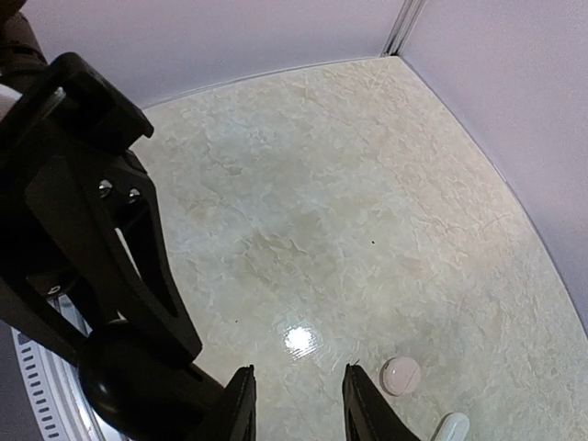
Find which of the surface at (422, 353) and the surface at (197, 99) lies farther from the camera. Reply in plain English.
The surface at (197, 99) is farther.
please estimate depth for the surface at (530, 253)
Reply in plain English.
It's about 46.0 cm away.
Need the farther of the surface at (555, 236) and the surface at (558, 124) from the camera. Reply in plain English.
The surface at (555, 236) is farther.
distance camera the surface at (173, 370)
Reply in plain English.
Estimated at 8.3 cm.
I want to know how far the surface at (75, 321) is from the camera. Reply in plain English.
Depth: 30.2 cm.
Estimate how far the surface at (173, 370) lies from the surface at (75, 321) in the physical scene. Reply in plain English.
Just about 32.6 cm.
